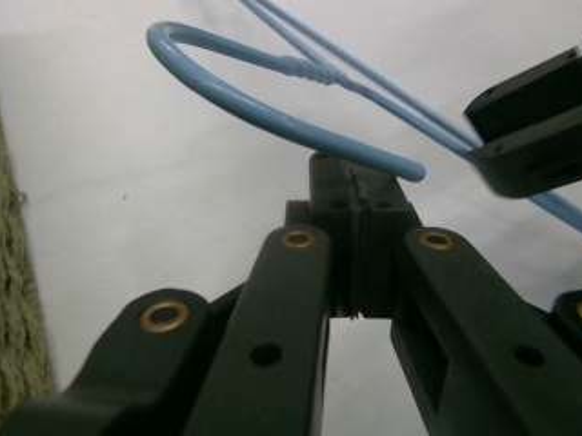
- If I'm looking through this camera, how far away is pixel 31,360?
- Approximately 15.2 centimeters.
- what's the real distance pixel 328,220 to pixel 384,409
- Close to 10.5 centimeters.
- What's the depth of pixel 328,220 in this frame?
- About 8.8 centimeters from the camera.
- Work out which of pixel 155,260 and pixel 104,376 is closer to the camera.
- Pixel 104,376 sits closer.
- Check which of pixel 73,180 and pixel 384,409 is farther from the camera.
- Pixel 73,180 is farther.
